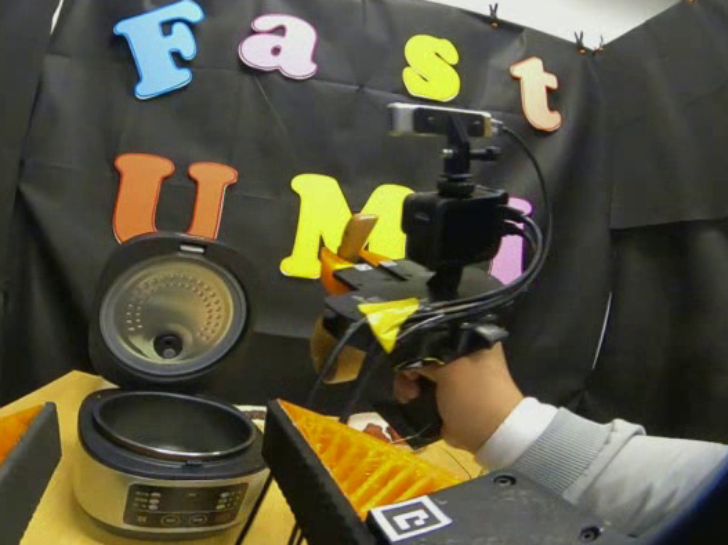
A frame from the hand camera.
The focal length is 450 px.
Need depth of the rice cooker at pixel 167,462 from the camera. (in centimeters)
Answer:
38 centimeters
distance from camera to the spot at pixel 207,4? (in centimeters)
Answer:
104 centimeters
How far does the spot at pixel 66,297 lie from the point of view of this shot? (in centimeters)
Answer:
94 centimeters
Taking 180 centimeters as the threshold, is the spot at pixel 282,268 beyond it from the camera?
Answer:
No
Estimate depth: the spot at pixel 144,373. (in centimeters)
Answer:
52 centimeters
In this photo, does the spot at pixel 224,238 lie less than 200 centimeters from the point the shot was taken from?
Answer:
Yes
i need the depth for the spot at pixel 297,233
(in centimeters)
Answer:
114 centimeters
What distance separates the spot at pixel 49,311 from the camera? (in centimeters)
Answer:
93 centimeters
